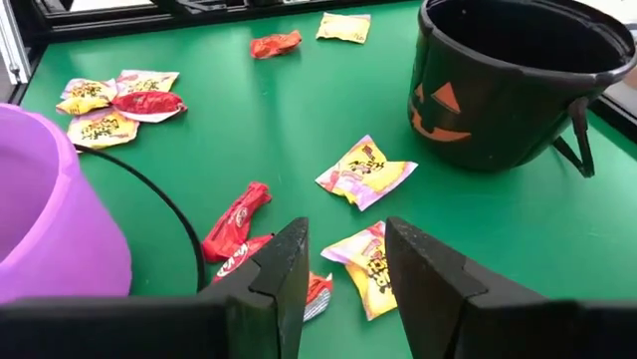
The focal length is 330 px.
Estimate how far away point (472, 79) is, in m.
0.258
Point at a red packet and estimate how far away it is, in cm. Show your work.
Position in the image: (269, 46)
Opposite edges: (251, 50), (300, 39)
Apparent size = sqrt((300 - 251)^2 + (50 - 39)^2) = 50 px
Physical size: about 7.8 cm
Depth = focal length * physical size / apparent size = 330 * 7.8 / 50 = 51.5 cm
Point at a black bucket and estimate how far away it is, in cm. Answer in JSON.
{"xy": [514, 46], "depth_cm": 36.8}
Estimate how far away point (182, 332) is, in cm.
3.5
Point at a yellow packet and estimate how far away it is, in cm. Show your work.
Position in the image: (345, 28)
Opposite edges: (321, 23), (368, 29)
Apparent size = sqrt((368 - 321)^2 + (29 - 23)^2) = 47 px
Physical size: about 8.2 cm
Depth = focal length * physical size / apparent size = 330 * 8.2 / 47 = 57.6 cm
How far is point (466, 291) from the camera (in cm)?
6.1
